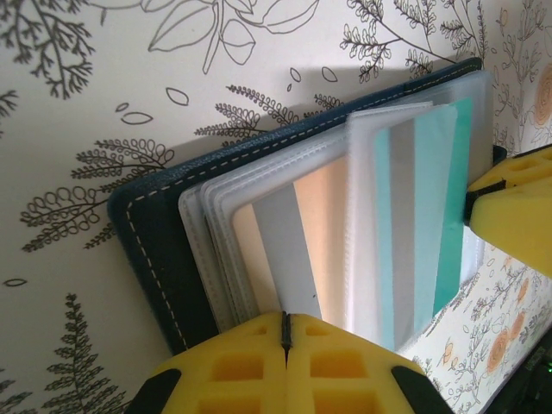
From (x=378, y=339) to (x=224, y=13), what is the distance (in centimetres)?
11.7

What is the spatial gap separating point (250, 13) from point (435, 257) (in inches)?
4.36

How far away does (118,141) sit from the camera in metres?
0.07

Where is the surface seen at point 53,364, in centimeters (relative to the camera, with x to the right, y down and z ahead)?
(-4.8, 3.3, 7.1)

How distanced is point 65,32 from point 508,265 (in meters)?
0.29

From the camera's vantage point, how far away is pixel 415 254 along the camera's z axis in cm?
12.6

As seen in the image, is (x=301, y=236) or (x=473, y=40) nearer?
(x=301, y=236)

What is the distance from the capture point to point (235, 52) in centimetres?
8.1

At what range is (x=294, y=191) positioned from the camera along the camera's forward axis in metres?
0.09

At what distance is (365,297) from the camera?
0.380 feet

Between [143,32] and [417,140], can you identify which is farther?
[417,140]

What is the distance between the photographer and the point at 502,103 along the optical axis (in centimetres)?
17.9

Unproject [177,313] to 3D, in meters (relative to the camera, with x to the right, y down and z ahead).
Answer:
(-0.025, 0.026, 0.081)

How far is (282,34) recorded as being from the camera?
8.7cm

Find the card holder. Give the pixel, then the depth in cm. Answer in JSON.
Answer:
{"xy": [156, 251], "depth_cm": 7.5}

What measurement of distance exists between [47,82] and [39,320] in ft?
0.15

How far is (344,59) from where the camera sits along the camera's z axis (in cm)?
10.2

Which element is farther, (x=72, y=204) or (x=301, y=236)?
(x=301, y=236)
